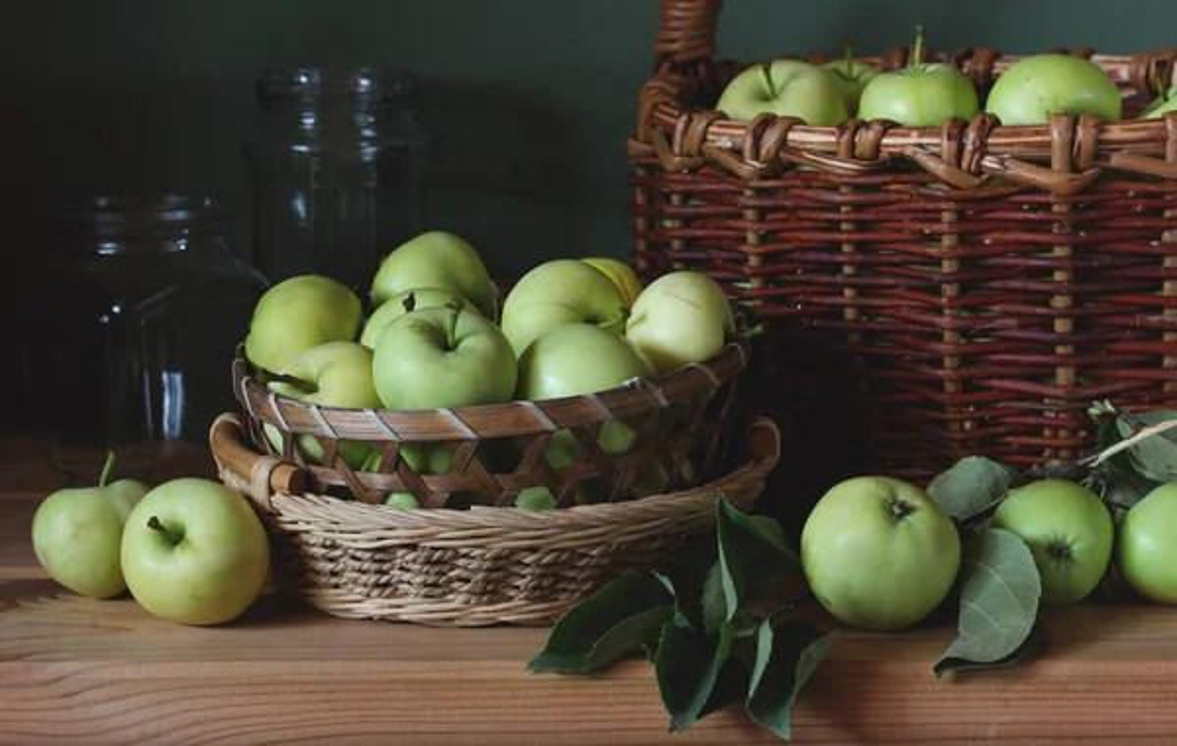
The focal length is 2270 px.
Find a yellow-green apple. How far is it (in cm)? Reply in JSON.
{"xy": [879, 552], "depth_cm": 101.8}
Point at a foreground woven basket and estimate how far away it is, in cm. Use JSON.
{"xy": [465, 540], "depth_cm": 101.5}
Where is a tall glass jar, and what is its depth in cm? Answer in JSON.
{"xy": [138, 324], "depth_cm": 127.0}
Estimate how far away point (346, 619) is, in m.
1.066
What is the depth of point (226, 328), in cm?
130.4
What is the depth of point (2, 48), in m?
1.441
